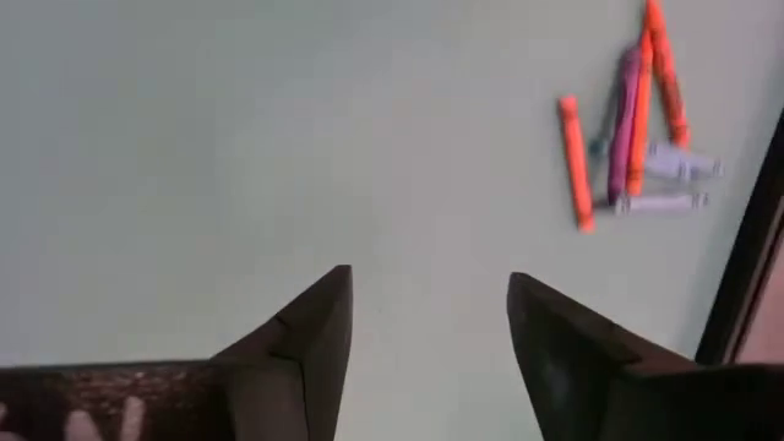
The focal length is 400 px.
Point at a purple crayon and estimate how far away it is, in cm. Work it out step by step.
Location: (621, 139)
Edges: (613, 202), (632, 48)
Apparent span = √((632 - 613)² + (202 - 48)²) = 155 px
Actual span ≈ 8.9 cm
Depth = focal length × actual span / apparent span = 400 × 8.9 / 155 = 23.0 cm
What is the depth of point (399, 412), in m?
0.231
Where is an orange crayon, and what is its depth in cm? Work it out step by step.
Location: (567, 103)
Edges: (566, 96), (587, 231)
Apparent span = √((587 - 566)² + (231 - 96)²) = 137 px
Actual span ≈ 8.3 cm
Depth = focal length × actual span / apparent span = 400 × 8.3 / 137 = 24.2 cm
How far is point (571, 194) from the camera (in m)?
0.238
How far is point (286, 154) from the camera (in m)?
0.184
